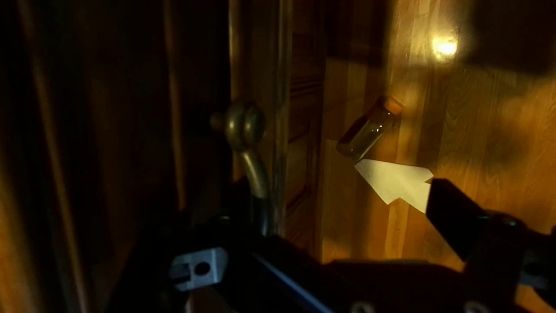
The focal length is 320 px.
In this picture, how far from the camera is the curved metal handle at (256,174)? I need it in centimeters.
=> approx. 13.8 centimeters
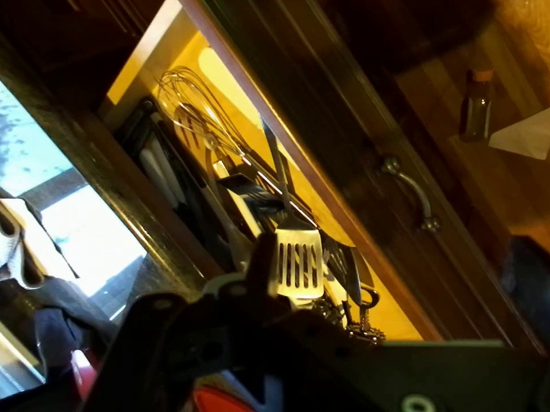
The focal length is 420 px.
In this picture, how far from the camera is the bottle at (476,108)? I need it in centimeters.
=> approx. 107.6 centimeters
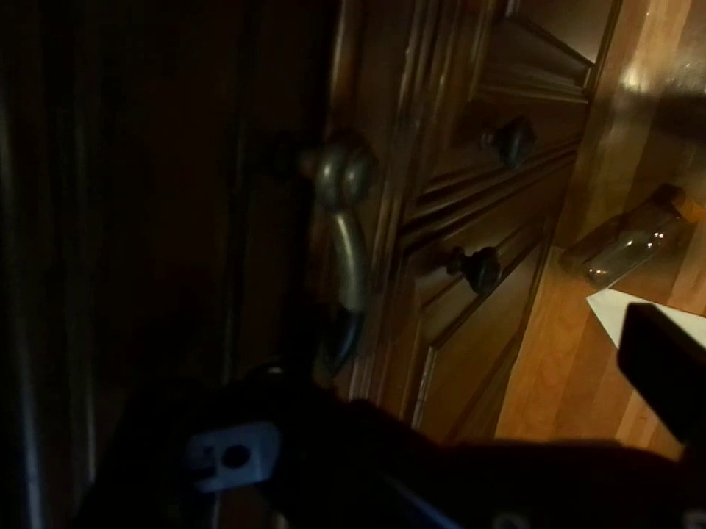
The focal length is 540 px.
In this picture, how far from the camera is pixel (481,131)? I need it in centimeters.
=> approx. 30.4 centimeters
